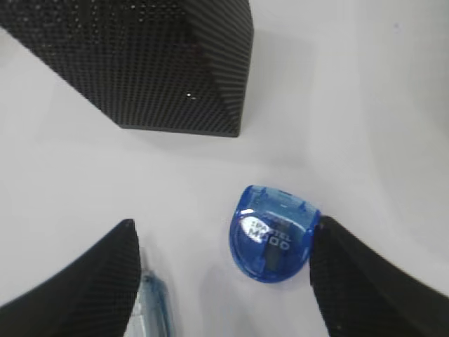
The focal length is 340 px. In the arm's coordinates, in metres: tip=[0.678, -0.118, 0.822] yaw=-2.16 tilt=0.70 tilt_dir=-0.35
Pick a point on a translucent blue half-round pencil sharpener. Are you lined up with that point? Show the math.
Translucent blue half-round pencil sharpener: pixel (272, 234)
Spot straight below the gripper: (236, 231)
Offset right in the picture ~ 0.016 m
Offset up in the picture ~ -0.002 m
Picture right, in the arm's axes = (cos(yaw), sin(yaw)) = (cos(-2.16), sin(-2.16)) = (-0.556, -0.831)
Picture up, in the arm's axes = (-sin(yaw), cos(yaw)) = (0.831, -0.556)
Move = offset right * picture right + offset up * picture up = 0.016 * (-0.556, -0.831) + (-0.002) * (0.831, -0.556) = (-0.011, -0.012) m
Goal = tip + move = (0.678, -0.118) + (-0.011, -0.012) = (0.667, -0.130) m
Distance to move = sqrt((-0.011)**2 + (-0.012)**2) = 0.016 m
Lined up (within 0.02 m)? 0.016 < 0.02, so yes
